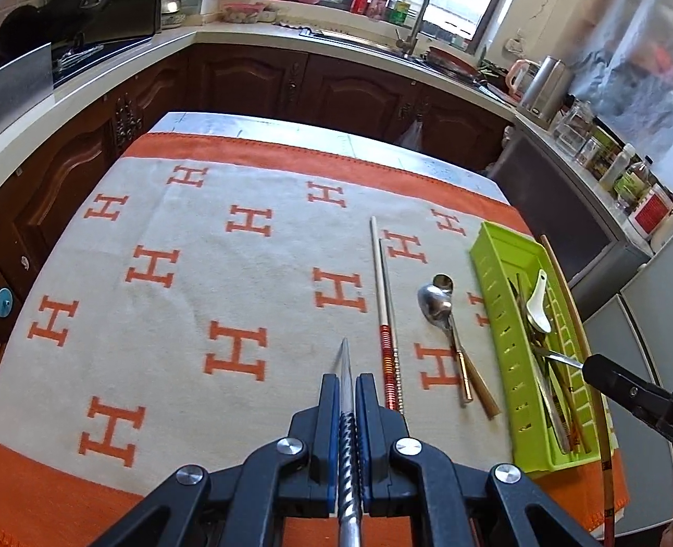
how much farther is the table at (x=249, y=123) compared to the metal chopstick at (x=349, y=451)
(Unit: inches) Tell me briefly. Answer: Just about 16.1 in.
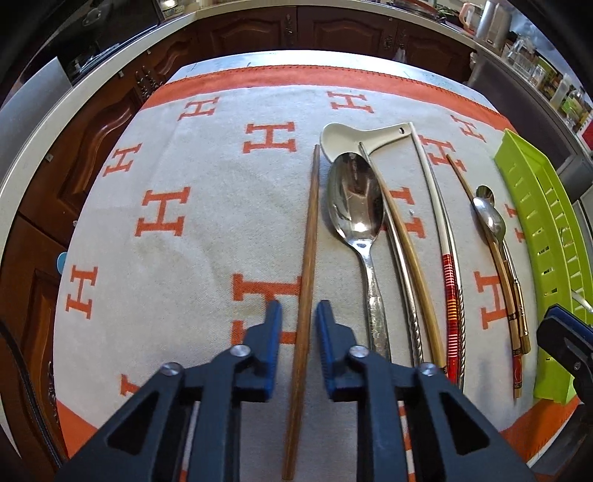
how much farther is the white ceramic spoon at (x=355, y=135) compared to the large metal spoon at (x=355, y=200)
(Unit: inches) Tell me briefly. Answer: Just about 1.5 in.
